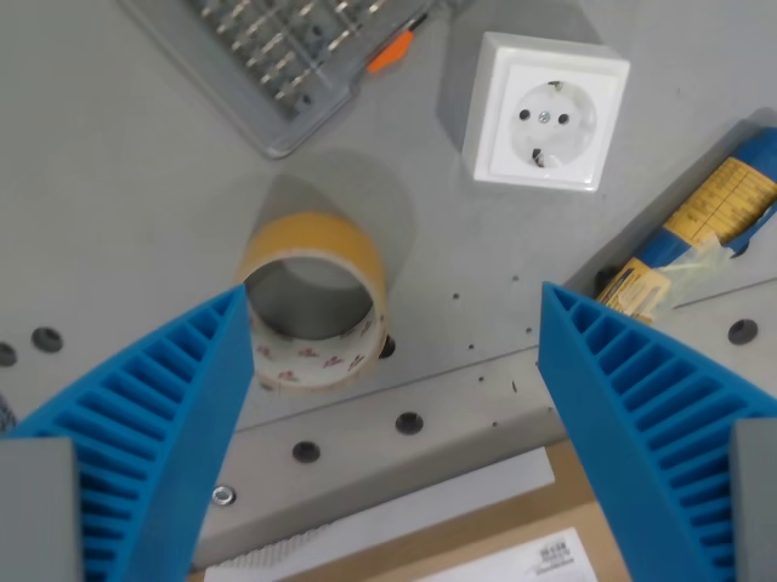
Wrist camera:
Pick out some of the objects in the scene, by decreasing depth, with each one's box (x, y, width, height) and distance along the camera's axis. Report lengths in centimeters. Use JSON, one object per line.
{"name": "metal nut", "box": [211, 485, 26, 22], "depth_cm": 49.5}
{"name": "cardboard box", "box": [287, 441, 343, 141], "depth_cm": 43.4}
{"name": "yellow tape roll", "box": [238, 212, 148, 178], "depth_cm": 41.3}
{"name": "drill bit case", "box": [121, 0, 314, 158], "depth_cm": 35.7}
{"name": "white power socket", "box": [463, 33, 167, 159], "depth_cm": 35.2}

